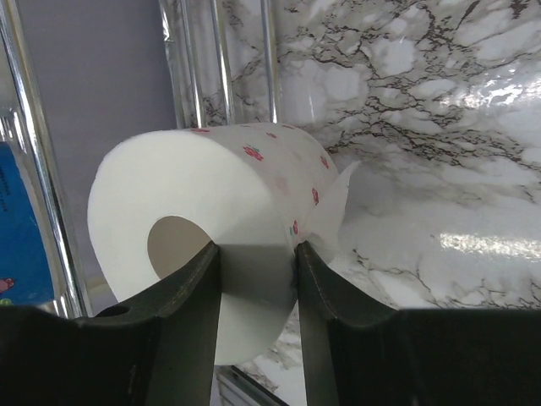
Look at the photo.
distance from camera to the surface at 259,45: 29.8 centimetres.
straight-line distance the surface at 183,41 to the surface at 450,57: 30.4 centimetres.
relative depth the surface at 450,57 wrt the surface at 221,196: 5.9 centimetres.
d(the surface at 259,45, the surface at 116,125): 20.9 centimetres.
